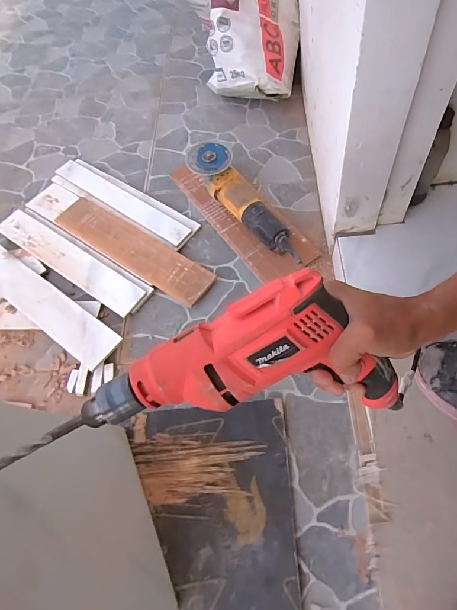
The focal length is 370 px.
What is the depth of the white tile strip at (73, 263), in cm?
75.8
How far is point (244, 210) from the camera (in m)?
0.711
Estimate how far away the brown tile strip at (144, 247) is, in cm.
76.3
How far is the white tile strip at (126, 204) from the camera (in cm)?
83.7
